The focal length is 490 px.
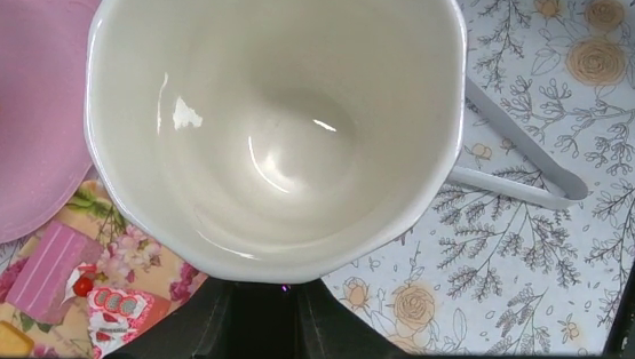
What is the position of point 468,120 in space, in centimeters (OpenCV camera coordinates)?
(10.8, -4.2, 36.8)

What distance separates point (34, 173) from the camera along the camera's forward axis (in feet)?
1.230

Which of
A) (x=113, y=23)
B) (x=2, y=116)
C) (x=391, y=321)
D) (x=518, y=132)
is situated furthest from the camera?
(x=2, y=116)

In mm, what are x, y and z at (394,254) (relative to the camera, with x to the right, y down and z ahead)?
(52, 52, 342)

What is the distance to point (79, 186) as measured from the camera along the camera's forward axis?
1.170 feet

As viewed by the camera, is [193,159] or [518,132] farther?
[518,132]

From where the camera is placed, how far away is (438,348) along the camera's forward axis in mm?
321

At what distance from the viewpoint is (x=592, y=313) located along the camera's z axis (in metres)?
0.321

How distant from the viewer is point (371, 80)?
129 mm

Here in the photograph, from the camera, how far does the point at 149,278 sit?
1.125ft

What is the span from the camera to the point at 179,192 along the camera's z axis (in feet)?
0.390

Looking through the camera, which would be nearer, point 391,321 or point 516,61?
point 391,321

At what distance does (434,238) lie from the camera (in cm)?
34.3

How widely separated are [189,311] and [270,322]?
27mm

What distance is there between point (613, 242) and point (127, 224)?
0.337 metres

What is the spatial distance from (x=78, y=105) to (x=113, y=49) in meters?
0.323

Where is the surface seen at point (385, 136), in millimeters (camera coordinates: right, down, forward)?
(17, -11, 130)

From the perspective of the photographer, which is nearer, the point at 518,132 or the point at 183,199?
the point at 183,199

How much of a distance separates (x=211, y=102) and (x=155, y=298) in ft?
0.715

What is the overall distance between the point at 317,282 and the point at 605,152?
0.309 meters

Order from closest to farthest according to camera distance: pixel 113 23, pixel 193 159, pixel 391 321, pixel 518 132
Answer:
pixel 113 23 → pixel 193 159 → pixel 391 321 → pixel 518 132

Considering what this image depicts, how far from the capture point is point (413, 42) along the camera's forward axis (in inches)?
4.48

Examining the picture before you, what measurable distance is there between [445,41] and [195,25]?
0.060m
